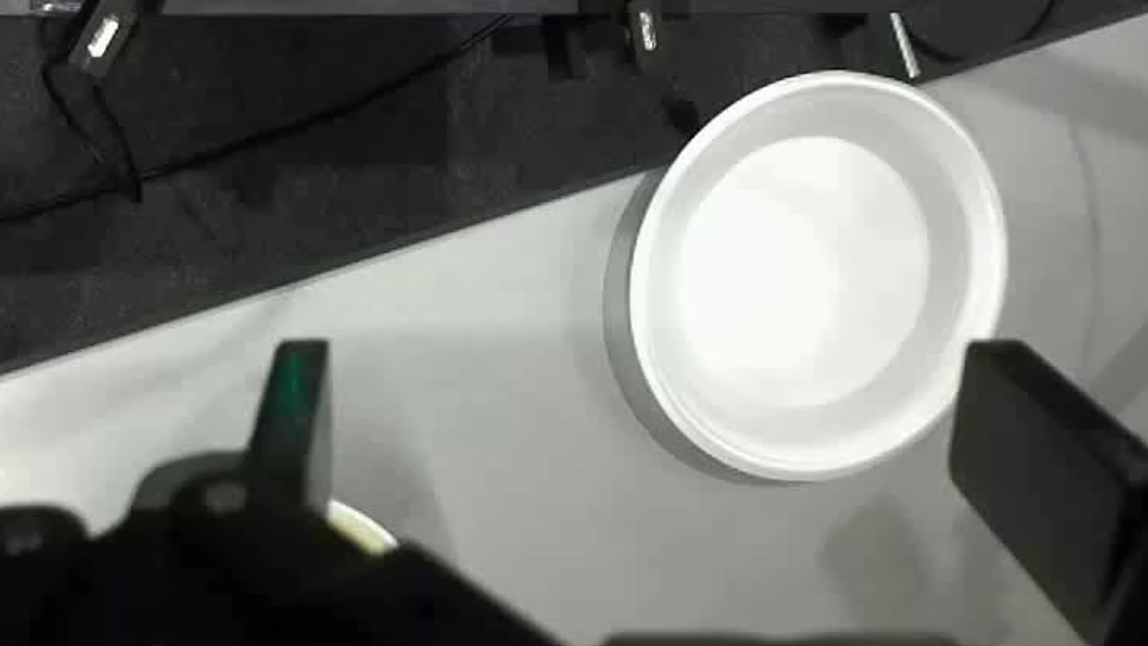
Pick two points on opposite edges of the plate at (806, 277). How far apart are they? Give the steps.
True size ~ 22.5 cm
Edges: (709, 457), (922, 93)
Size in the image = sqrt((922 - 709)**2 + (457 - 93)**2) = 422 px
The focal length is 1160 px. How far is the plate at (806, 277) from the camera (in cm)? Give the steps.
Depth = focal length * true size / size in the image = 1160 * 22.5 / 422 = 61.8 cm
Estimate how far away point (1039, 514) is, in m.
0.136
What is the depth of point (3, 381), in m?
0.568
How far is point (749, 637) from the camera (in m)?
0.680
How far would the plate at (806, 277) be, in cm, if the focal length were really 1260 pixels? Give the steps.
Depth = focal length * true size / size in the image = 1260 * 22.5 / 422 = 67.2 cm
